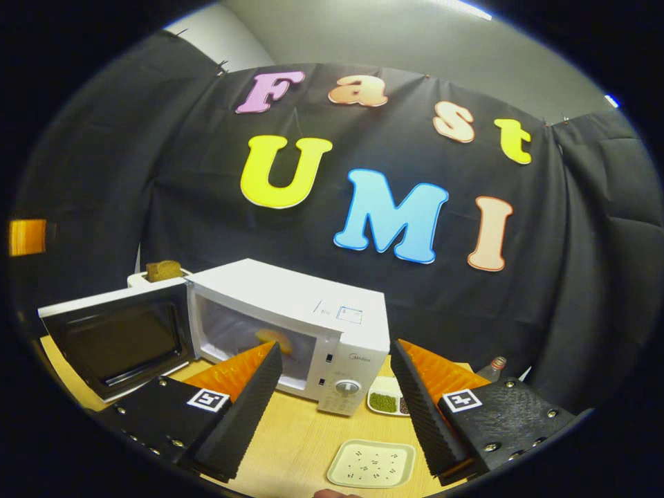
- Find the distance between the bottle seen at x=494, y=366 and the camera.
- 290 mm
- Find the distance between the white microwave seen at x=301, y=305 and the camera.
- 395 mm
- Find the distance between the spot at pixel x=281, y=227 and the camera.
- 719 mm
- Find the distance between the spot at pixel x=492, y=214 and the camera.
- 633 mm
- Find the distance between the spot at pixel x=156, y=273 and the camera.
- 440 mm
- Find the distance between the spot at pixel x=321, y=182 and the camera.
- 695 mm
